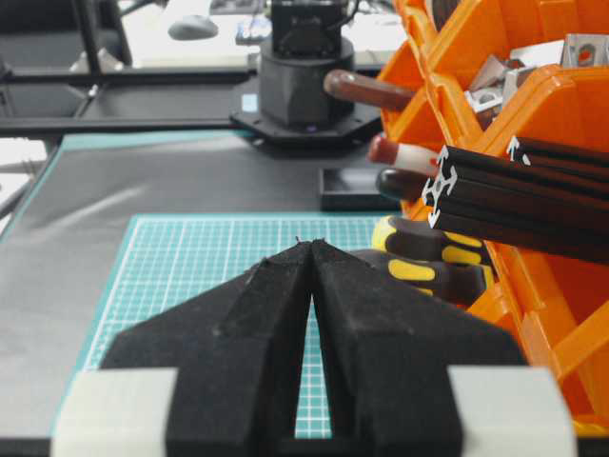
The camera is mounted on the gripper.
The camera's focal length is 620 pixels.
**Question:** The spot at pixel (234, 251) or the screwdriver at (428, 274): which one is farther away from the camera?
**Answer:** The spot at pixel (234, 251).

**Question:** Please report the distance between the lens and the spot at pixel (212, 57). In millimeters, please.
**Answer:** 906mm.

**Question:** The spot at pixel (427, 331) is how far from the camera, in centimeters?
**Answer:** 8.5cm.

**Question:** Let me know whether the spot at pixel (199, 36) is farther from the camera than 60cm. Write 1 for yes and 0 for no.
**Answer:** 1

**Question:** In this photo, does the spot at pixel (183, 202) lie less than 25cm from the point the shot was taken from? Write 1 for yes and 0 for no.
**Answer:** 0

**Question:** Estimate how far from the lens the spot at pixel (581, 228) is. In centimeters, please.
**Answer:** 20.0cm.

